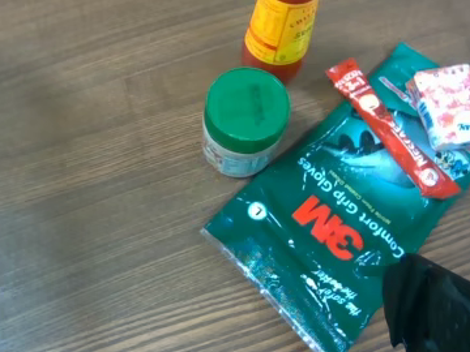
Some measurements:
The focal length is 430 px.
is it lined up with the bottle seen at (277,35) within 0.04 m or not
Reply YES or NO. NO
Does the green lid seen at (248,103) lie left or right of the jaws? Right
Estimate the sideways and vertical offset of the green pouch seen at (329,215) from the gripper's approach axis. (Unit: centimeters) 11.5 cm right, 15.2 cm down
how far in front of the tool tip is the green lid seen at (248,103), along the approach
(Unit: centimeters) 23.0 cm
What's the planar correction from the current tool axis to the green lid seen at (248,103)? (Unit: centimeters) 4.3 cm right, 5.6 cm down
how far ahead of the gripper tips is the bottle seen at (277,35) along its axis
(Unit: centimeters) 28.4 cm
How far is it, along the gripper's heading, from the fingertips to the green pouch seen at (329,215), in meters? 0.216 m
